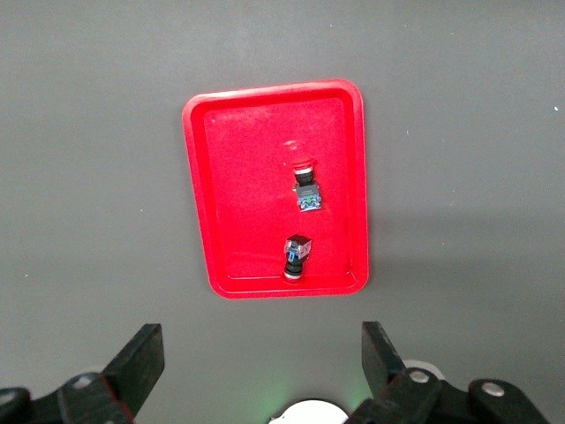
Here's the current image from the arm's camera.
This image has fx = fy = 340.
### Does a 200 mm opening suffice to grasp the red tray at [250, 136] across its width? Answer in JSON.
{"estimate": false}

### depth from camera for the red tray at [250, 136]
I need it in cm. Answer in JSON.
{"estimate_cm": 53.2}

